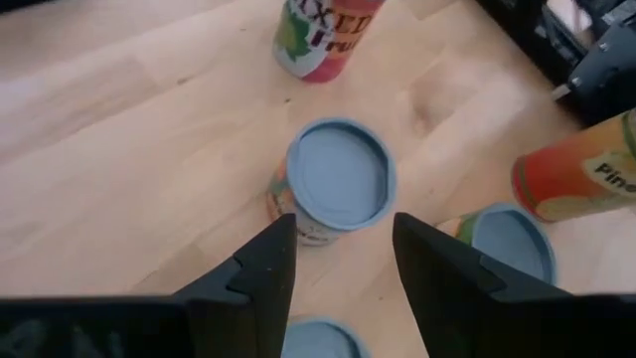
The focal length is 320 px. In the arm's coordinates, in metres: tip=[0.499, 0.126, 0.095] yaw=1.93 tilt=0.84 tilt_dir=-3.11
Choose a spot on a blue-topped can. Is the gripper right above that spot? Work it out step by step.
Blue-topped can: at (341, 178)
Going straight down, the gripper lands at: (279, 273)
Gap right in the image ≈ 0.018 m
Gap up in the image ≈ 0.043 m
Image right, in the arm's axes = (cos(yaw), sin(yaw)) = (cos(1.93), sin(1.93)) = (-0.352, 0.936)
Image up, in the arm's axes = (-sin(yaw), cos(yaw)) = (-0.936, -0.352)
Move = gap right × image right + gap up × image up = 0.018 × (-0.352, 0.936) + 0.043 × (-0.936, -0.352) = (-0.047, 0.002) m
New position = tip + move = (0.499, 0.126) + (-0.047, 0.002) = (0.452, 0.128) m
Distance to move = √((-0.047)² + 0.002²) = 0.047 m
Lined up (within 0.02 m)? 0.047 ≥ 0.02, so no
